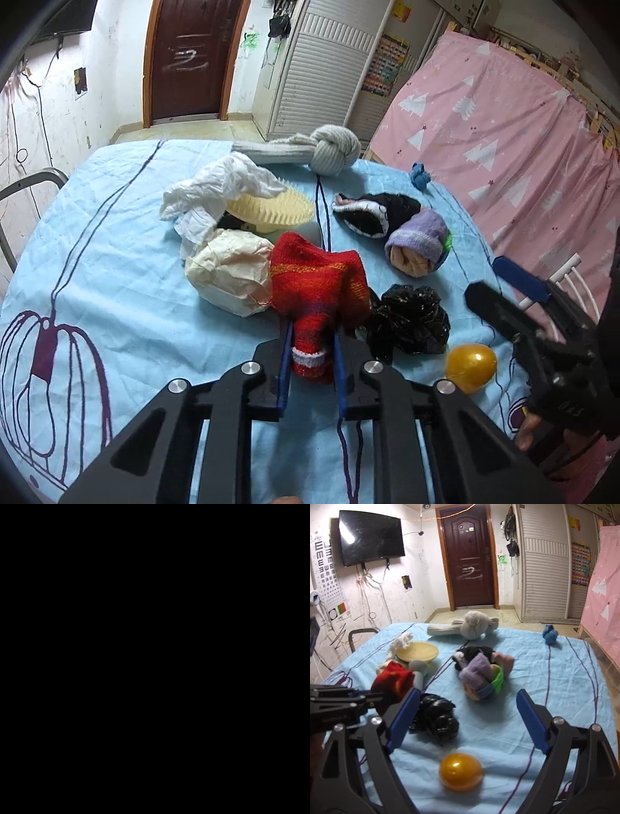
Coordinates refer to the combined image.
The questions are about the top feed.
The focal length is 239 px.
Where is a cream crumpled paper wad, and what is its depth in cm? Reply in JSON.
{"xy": [229, 271], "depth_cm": 11.7}
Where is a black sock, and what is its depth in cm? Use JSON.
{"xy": [376, 213], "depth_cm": 18.6}
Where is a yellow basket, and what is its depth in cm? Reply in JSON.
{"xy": [271, 208], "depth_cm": 15.2}
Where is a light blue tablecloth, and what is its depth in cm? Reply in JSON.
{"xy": [116, 248], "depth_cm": 13.4}
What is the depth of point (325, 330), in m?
0.103
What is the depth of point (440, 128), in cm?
117.7
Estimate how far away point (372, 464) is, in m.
0.095
